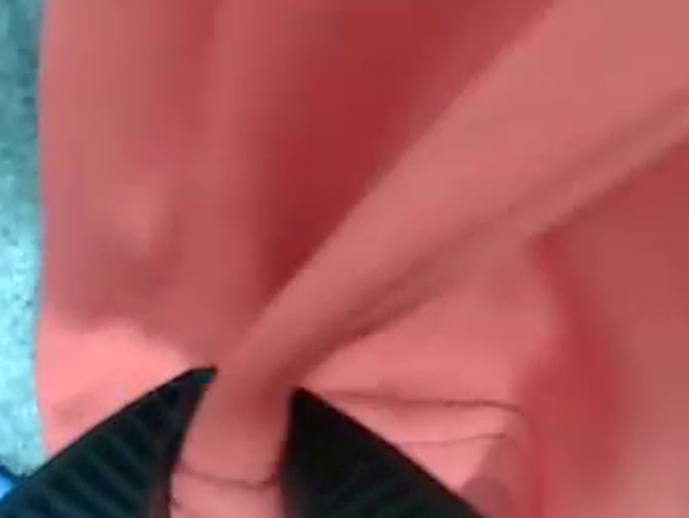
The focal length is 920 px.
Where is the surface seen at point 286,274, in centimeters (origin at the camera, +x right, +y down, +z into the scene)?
(-0.8, 0.2, 12.9)

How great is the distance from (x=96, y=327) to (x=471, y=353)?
0.183 feet

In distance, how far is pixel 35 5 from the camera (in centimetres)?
11.3

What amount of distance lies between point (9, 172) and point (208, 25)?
3.6 centimetres

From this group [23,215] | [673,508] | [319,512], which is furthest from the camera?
[673,508]

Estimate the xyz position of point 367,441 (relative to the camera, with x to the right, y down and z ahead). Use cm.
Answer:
(0.3, 2.3, 11.8)

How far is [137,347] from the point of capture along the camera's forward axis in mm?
129

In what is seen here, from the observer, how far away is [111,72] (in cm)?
11.5

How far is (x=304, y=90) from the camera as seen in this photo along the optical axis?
0.387 ft

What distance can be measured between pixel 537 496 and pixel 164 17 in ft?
0.32

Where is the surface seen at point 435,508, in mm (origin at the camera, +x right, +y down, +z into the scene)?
(10, 28, 104)

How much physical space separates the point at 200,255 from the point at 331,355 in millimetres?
24

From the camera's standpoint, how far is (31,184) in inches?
4.93

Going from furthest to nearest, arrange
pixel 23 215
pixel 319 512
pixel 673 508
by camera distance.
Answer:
1. pixel 673 508
2. pixel 23 215
3. pixel 319 512

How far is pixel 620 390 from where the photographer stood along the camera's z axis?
144 millimetres

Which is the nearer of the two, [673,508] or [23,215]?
[23,215]

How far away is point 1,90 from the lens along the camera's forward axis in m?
0.12

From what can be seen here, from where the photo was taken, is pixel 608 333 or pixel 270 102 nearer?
pixel 270 102

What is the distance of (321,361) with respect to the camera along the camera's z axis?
133mm

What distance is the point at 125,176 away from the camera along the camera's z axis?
12.0 centimetres

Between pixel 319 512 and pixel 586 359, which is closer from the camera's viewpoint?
pixel 319 512

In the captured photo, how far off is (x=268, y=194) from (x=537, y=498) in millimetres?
70

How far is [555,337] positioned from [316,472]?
1.84 inches
